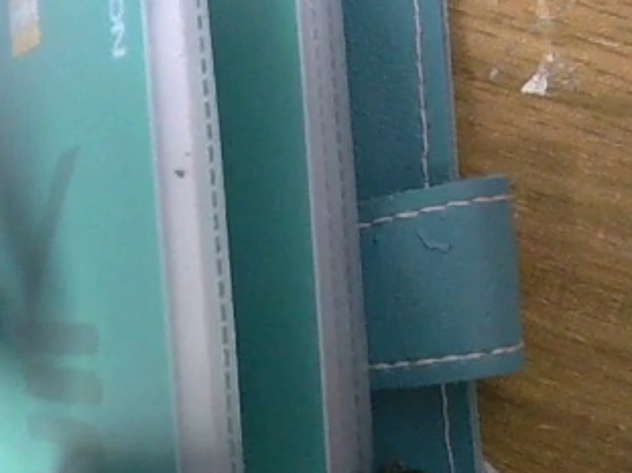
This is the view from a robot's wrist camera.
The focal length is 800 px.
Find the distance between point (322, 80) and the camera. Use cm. Roughly 9.0 centimeters.
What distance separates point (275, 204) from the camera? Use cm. Roughly 9.0 centimeters.
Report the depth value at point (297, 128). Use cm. Roughly 8.9 centimeters.
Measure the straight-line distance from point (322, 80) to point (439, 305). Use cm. Roughly 2.8 centimeters.
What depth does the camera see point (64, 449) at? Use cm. Roughly 9.7 centimeters.
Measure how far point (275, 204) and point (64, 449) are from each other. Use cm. Roughly 4.2 centimeters.
